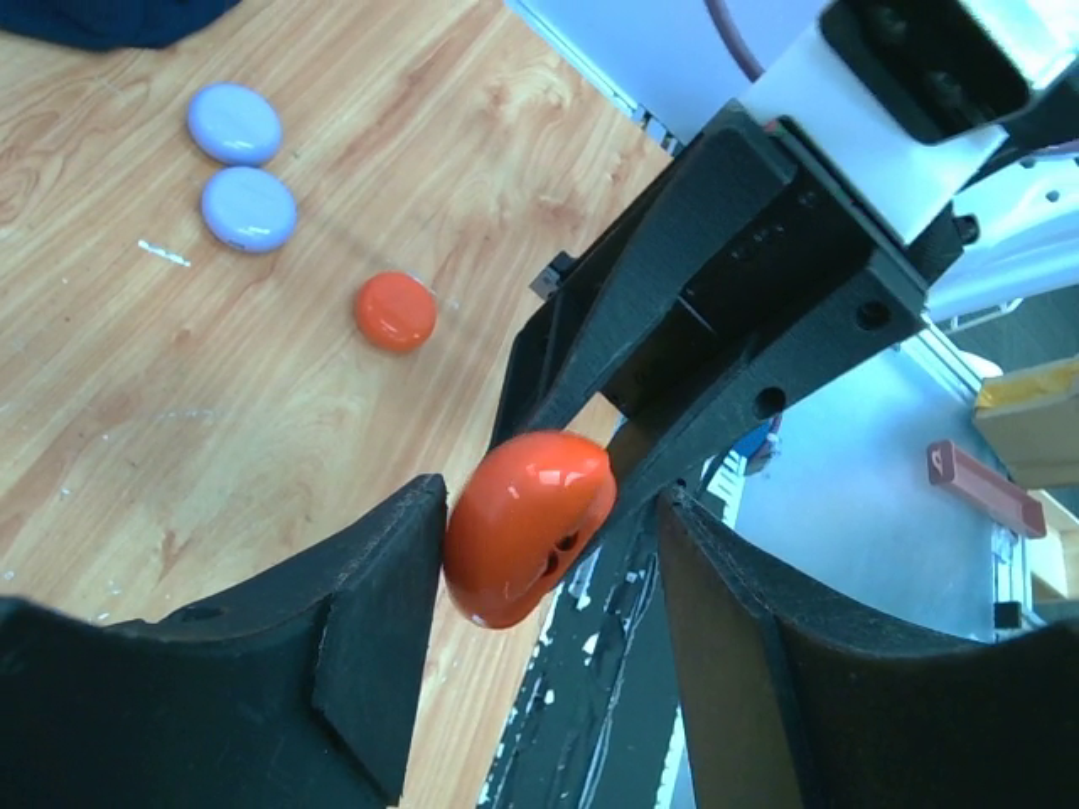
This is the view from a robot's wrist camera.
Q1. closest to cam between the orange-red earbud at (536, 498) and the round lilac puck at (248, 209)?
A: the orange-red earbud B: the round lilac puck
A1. A

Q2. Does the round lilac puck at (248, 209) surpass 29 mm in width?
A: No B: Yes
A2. B

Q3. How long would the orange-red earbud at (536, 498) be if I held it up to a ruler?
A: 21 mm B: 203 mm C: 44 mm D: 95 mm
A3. C

